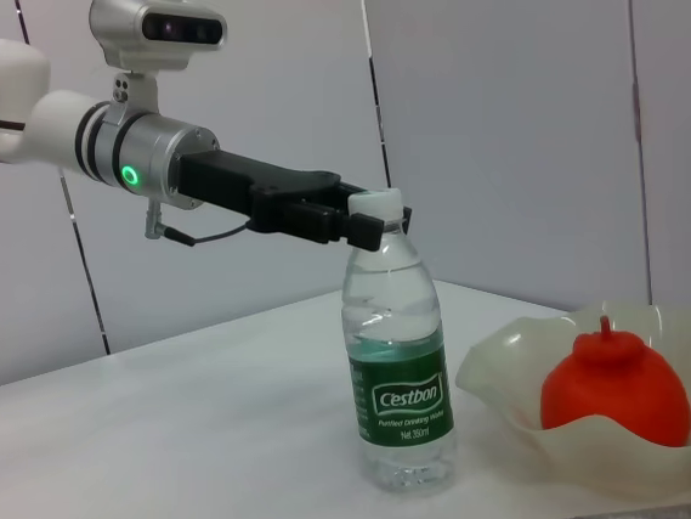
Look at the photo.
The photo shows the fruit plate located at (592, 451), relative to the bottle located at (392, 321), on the right.
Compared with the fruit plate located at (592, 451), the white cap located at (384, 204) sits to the left in the photo.
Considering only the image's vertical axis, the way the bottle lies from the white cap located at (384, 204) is down.
